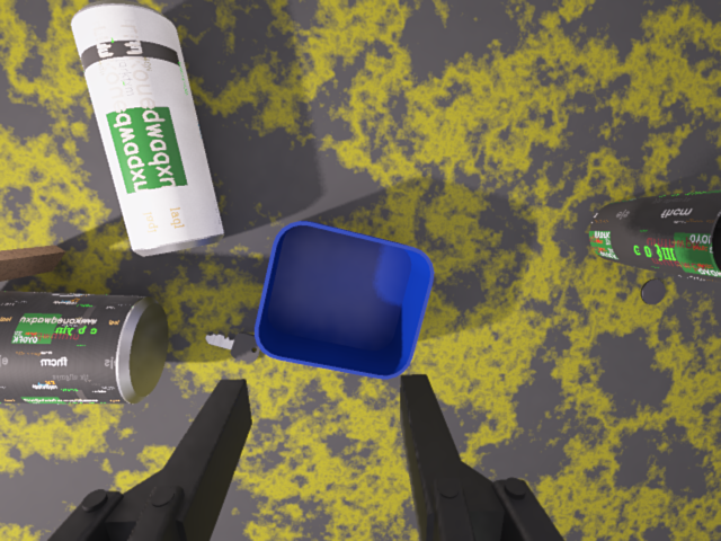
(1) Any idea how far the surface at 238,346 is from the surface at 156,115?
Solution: 16 cm.
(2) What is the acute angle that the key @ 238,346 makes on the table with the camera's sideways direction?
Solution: 19 degrees.
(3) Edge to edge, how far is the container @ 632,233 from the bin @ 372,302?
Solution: 14 cm.
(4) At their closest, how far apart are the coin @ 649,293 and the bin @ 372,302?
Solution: 20 cm.
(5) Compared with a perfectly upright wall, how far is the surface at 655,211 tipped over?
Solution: 2 degrees.
